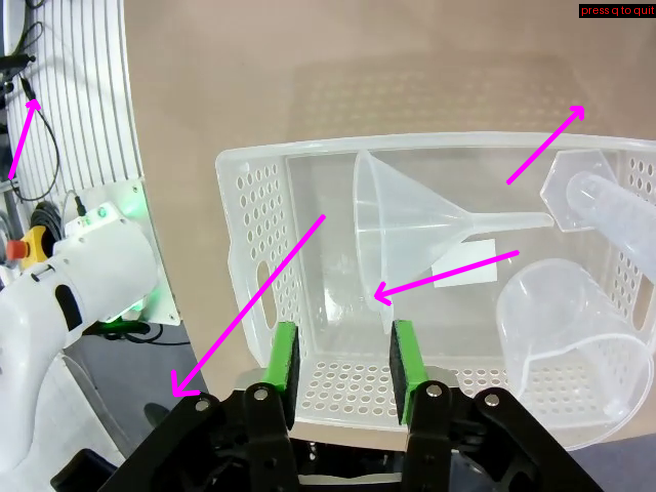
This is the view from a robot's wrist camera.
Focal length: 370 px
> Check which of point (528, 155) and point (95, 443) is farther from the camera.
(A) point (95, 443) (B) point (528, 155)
(A) point (95, 443)
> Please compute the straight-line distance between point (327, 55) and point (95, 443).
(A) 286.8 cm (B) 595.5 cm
(A) 286.8 cm
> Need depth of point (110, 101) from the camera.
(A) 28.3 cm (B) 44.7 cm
(B) 44.7 cm
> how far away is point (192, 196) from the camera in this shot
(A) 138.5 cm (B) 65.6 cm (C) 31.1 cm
(C) 31.1 cm
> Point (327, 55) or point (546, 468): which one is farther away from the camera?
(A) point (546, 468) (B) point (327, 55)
(B) point (327, 55)
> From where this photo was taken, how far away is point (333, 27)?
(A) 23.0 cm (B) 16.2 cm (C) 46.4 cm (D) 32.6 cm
(A) 23.0 cm
